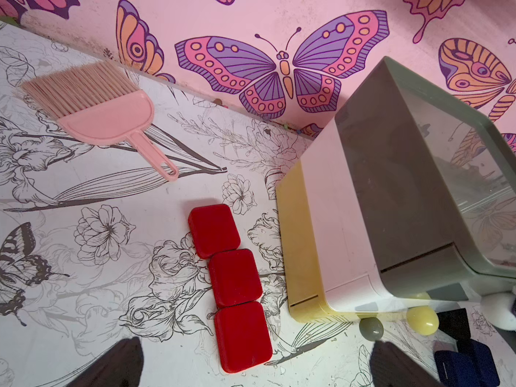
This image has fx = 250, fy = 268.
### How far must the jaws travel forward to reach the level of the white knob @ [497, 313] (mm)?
86 mm

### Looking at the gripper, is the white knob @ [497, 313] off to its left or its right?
right

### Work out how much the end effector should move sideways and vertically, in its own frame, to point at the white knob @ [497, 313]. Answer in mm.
right 200 mm and down 74 mm

